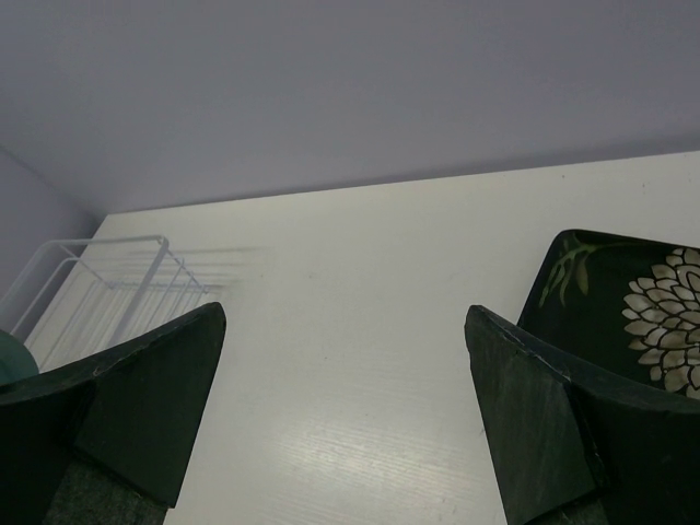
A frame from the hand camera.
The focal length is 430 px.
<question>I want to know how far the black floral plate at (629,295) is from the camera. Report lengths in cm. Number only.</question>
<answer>36.3</answer>
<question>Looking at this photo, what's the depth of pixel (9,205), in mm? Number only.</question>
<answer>788</answer>
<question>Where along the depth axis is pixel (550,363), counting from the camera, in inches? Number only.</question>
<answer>3.6</answer>
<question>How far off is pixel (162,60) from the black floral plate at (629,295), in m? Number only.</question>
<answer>0.554</answer>
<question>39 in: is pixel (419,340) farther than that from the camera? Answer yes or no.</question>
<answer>no</answer>
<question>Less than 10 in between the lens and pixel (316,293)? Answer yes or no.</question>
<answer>no</answer>
